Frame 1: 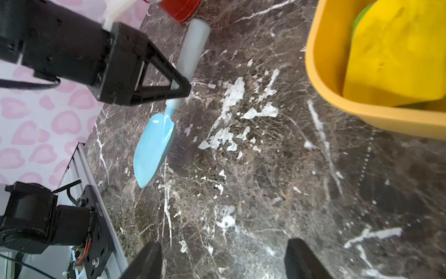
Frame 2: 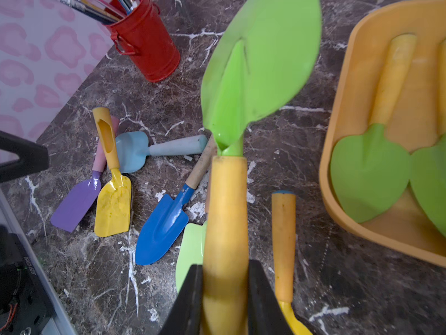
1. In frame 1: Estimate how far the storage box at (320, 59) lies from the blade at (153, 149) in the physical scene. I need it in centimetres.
23 cm
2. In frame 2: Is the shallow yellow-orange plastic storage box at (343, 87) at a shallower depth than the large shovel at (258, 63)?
No
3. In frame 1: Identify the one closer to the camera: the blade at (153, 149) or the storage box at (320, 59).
The storage box
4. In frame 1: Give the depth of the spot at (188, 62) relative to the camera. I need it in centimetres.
27 cm
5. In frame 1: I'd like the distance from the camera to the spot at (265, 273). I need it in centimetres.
21 cm
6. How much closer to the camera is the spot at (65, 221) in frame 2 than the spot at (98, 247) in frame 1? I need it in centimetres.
10 cm
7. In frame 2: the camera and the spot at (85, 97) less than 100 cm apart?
Yes
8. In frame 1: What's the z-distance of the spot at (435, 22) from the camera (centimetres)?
14 cm
